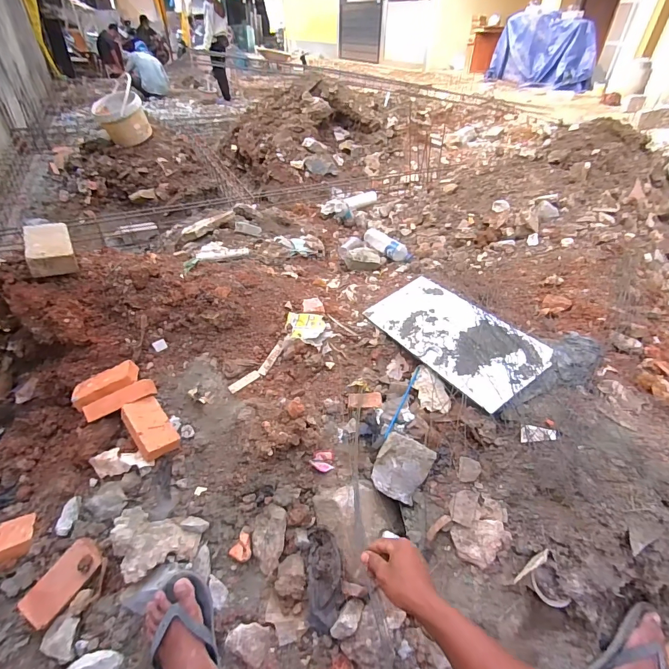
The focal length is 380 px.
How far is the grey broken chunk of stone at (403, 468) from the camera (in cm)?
83.3
